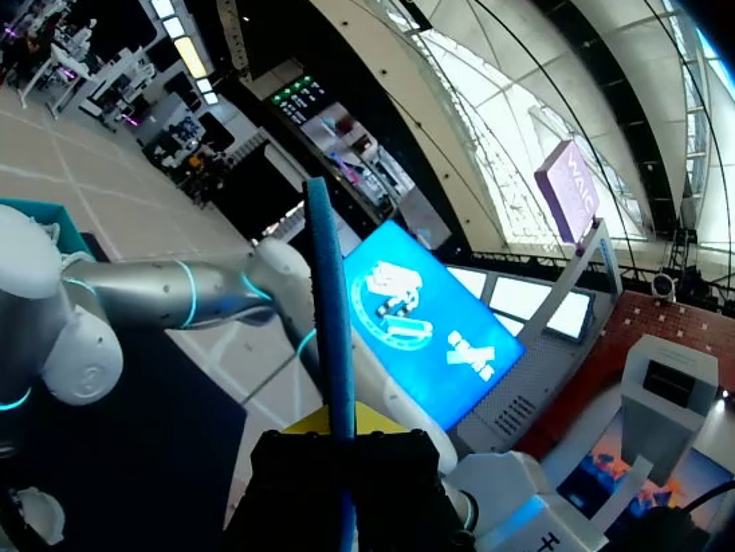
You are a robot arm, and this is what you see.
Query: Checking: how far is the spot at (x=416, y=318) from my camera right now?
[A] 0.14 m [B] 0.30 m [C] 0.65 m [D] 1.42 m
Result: [D]
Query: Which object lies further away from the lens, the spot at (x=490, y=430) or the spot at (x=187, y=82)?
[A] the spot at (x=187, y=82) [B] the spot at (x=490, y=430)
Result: [A]
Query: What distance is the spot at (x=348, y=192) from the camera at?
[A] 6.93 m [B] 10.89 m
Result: [A]
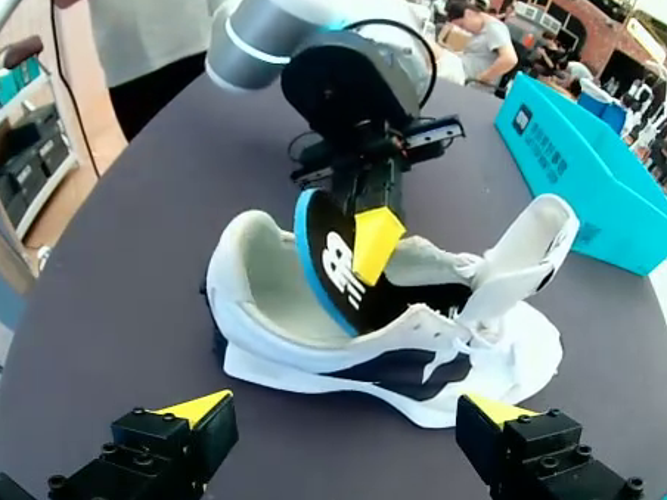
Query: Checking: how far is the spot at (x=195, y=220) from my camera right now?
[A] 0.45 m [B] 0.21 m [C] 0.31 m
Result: [C]
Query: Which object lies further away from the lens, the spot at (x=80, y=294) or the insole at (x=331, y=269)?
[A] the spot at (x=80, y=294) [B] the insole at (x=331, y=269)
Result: [A]
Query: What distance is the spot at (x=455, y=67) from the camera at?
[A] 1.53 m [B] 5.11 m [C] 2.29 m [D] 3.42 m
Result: [A]
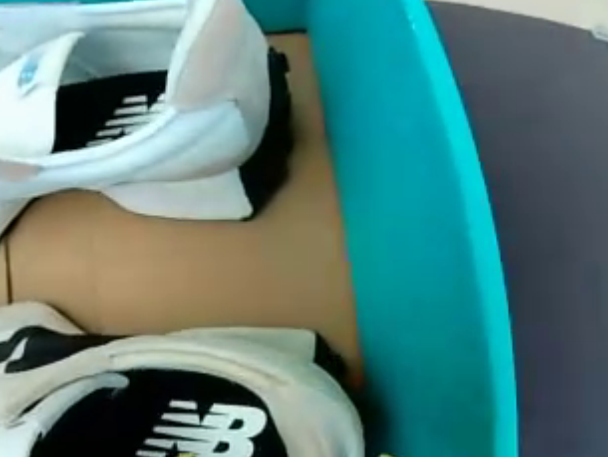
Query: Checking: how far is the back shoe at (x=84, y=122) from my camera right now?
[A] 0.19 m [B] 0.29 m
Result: [A]
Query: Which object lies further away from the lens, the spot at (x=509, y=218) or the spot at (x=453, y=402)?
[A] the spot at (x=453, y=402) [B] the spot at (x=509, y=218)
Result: [B]
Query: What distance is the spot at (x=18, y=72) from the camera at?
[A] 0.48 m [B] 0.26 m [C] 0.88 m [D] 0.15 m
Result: [D]
